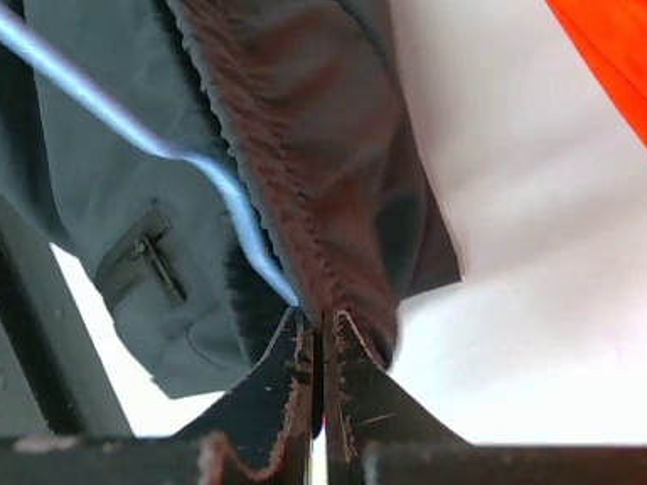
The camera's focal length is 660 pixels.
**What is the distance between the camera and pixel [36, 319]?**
348 mm

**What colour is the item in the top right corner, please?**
It is bright orange-red.

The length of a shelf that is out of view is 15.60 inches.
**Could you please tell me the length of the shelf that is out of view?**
15.60 inches

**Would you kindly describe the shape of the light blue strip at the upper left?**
It is long and narrow, with a wavy bend along it.

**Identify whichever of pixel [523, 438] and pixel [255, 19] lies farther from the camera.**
Pixel [523, 438]

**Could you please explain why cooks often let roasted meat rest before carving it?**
Resting helps the meat keep more of its juices when it is cut.

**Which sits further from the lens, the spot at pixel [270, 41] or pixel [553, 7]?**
Pixel [553, 7]

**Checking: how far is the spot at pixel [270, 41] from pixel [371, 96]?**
45 mm

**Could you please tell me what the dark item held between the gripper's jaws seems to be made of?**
It seems to be made of fabric.

